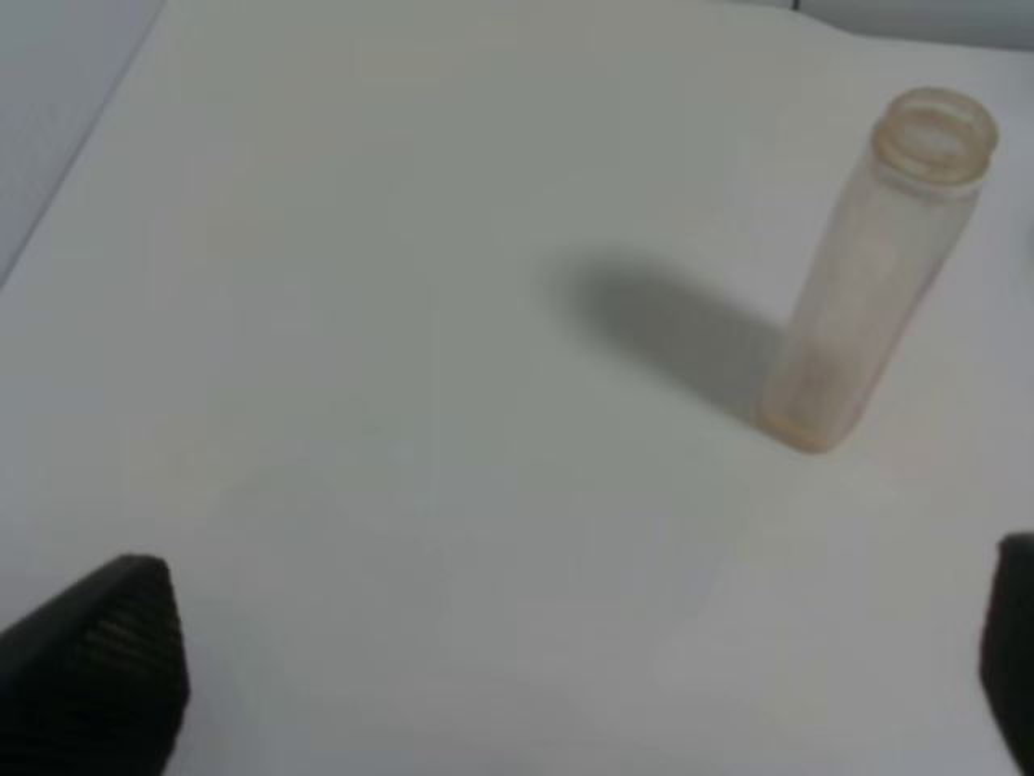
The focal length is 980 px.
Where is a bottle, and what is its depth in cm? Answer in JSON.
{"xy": [902, 210], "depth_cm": 30.0}
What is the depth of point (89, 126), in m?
0.494
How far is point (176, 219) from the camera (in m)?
0.454
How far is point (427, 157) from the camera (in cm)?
48.6
